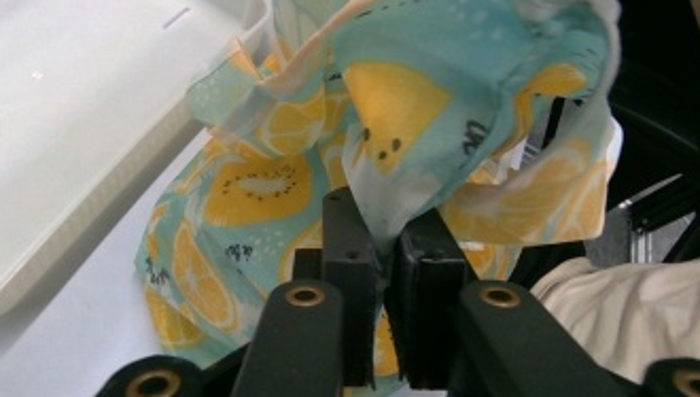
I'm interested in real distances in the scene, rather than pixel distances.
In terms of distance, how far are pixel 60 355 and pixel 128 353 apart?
35 mm

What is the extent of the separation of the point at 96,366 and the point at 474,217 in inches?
8.91

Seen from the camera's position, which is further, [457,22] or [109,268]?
[109,268]

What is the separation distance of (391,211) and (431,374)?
0.033 m

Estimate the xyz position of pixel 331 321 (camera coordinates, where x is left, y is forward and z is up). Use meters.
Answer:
(0.003, 0.067, -0.018)

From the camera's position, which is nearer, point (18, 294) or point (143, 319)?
point (18, 294)

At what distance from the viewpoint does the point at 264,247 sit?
152mm

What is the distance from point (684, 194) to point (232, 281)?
160.8 centimetres

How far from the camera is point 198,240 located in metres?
0.172

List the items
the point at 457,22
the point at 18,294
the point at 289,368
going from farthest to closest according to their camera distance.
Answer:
1. the point at 18,294
2. the point at 457,22
3. the point at 289,368

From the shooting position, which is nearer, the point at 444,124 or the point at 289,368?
the point at 289,368

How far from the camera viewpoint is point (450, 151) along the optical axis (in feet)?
0.297

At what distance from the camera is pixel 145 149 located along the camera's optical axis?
11.38 inches

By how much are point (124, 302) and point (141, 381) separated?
234 millimetres

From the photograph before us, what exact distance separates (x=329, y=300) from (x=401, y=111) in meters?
0.041

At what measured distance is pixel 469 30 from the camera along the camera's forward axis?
8.7 cm

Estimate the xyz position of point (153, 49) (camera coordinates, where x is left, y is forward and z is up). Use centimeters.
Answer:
(15.4, 35.9, 11.7)

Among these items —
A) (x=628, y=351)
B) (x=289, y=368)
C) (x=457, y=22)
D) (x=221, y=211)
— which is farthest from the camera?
(x=628, y=351)

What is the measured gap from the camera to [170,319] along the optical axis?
0.247 m

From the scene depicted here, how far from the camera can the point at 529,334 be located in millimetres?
65

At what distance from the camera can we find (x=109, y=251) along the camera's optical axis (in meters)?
0.273

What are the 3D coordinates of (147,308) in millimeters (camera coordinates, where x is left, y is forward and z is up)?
(121, 265, -66)

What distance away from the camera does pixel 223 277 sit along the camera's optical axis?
170 mm
